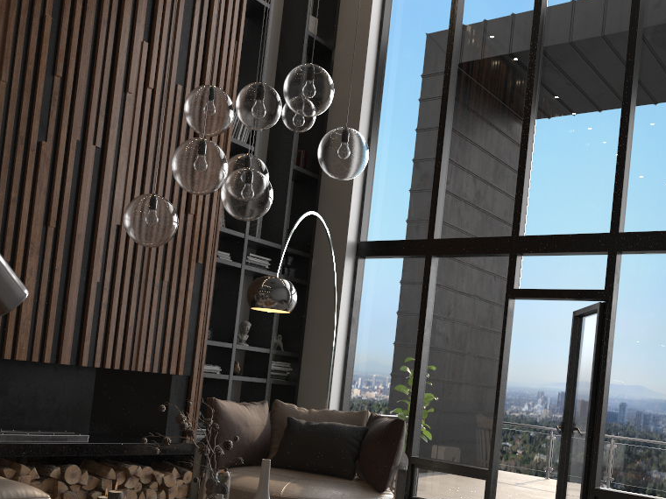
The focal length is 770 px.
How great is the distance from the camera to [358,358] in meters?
7.65

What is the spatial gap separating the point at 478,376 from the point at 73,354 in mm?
3470

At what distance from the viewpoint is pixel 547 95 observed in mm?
6991

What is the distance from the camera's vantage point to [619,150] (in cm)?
637

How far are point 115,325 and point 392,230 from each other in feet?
10.0

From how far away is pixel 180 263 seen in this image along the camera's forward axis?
6.36m

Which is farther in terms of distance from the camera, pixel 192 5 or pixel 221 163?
pixel 192 5

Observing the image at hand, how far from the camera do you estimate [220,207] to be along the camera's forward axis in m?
6.71

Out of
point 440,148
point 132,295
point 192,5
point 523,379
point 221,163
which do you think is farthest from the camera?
point 523,379

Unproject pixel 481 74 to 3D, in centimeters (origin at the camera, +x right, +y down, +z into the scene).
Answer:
(139, -161, 746)

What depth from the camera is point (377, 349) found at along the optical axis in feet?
24.7

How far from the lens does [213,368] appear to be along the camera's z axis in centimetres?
685

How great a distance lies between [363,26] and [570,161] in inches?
105

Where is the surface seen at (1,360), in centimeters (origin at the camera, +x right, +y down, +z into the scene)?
(-243, 81, 556)

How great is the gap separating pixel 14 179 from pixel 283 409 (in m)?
2.51

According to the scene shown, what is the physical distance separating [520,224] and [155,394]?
344 centimetres

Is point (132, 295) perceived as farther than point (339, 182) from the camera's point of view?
No

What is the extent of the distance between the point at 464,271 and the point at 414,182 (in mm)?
1106

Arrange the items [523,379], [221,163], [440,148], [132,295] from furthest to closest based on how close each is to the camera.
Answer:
1. [523,379]
2. [440,148]
3. [132,295]
4. [221,163]

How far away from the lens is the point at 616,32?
6.72 meters

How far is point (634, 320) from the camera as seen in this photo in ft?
20.0

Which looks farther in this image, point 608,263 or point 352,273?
point 352,273

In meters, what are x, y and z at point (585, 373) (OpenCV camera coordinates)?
(2.18, 1.07, 6.54)
